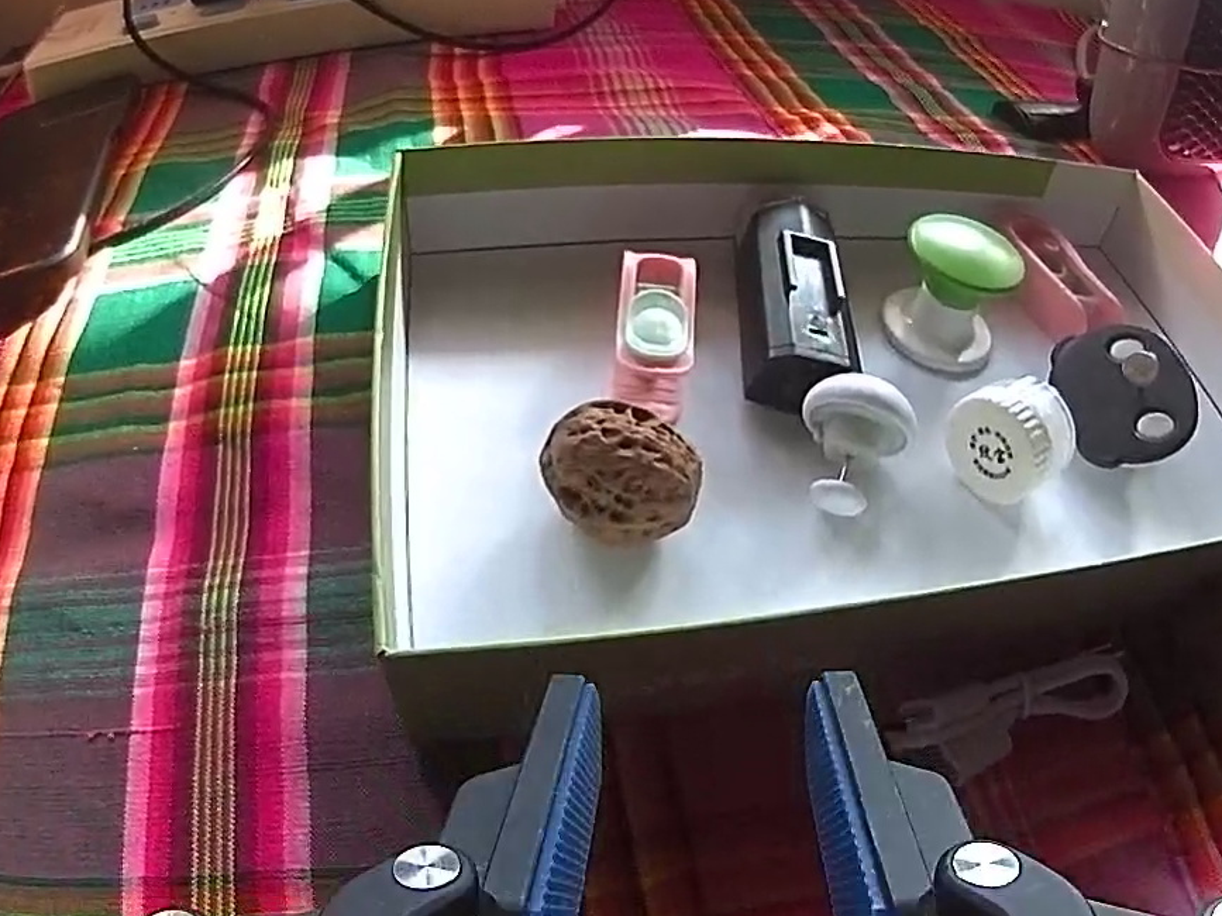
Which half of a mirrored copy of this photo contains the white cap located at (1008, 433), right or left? left
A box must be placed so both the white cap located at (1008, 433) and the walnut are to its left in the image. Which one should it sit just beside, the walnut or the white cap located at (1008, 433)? the white cap
